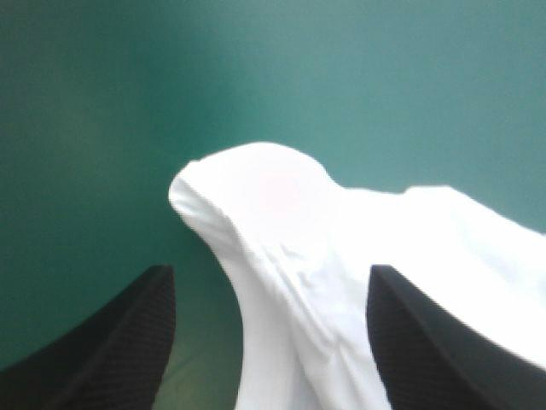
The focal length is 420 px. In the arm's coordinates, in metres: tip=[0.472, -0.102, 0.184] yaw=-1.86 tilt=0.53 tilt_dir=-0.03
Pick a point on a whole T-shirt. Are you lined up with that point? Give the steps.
Whole T-shirt: at (296, 239)
Going straight down, the gripper lands at: (300, 274)
Error right in the image: about -0.002 m
Error up in the image: about 0.017 m
Image right, in the arm's axes = (cos(yaw), sin(yaw)) = (cos(-1.86), sin(-1.86)) = (-0.285, -0.958)
Image up, in the arm's axes = (-sin(yaw), cos(yaw)) = (0.958, -0.285)
Move = error right * image right + error up * image up = -0.002 * (-0.285, -0.958) + 0.017 * (0.958, -0.285) = (0.017, -0.003) m
New position = tip + move = (0.472, -0.102) + (0.017, -0.003) = (0.489, -0.105) m
Distance to move = sqrt(0.017^2 + (-0.003)^2) = 0.017 m
Lined up (within 0.02 m)? 0.017 < 0.02, so yes
